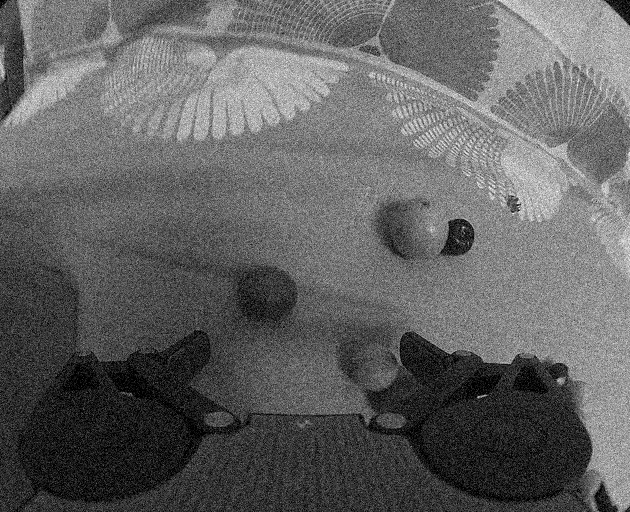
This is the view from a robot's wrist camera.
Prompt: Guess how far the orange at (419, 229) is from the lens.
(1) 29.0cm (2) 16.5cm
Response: (2)

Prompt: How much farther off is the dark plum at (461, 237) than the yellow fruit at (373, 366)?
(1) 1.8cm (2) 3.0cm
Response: (2)

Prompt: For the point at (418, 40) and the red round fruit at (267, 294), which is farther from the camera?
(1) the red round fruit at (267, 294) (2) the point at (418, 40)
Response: (2)

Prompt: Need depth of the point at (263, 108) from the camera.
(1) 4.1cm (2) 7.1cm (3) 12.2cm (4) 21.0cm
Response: (4)

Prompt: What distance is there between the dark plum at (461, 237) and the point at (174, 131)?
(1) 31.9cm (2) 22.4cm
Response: (2)

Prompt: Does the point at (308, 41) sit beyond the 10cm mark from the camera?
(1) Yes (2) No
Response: (1)

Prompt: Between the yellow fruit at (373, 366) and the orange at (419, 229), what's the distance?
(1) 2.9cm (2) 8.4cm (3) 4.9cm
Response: (2)

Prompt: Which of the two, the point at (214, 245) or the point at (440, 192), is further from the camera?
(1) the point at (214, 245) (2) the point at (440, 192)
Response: (2)

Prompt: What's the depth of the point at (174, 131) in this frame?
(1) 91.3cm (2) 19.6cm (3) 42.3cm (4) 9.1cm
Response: (2)

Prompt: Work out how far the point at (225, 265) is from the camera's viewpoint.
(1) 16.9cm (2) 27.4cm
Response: (1)

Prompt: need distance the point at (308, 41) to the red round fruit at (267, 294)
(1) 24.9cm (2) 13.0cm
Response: (1)

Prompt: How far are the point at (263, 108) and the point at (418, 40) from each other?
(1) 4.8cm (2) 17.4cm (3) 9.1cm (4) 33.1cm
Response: (2)

